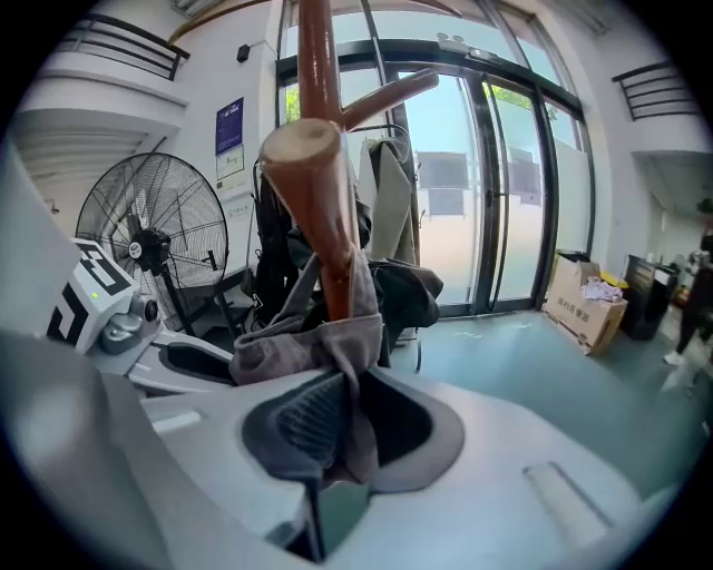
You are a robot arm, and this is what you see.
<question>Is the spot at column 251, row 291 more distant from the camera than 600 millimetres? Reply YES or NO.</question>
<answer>YES</answer>
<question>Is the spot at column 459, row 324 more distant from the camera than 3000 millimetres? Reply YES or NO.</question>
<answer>NO</answer>
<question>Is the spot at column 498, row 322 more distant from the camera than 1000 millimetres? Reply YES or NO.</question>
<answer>YES</answer>
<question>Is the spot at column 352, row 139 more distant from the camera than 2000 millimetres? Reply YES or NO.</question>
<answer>NO</answer>
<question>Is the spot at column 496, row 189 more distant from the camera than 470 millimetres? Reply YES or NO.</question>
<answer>YES</answer>
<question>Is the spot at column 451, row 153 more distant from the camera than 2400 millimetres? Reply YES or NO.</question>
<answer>NO</answer>
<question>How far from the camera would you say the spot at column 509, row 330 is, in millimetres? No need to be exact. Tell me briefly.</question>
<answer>The camera is separated from the spot at column 509, row 330 by 1262 millimetres.</answer>
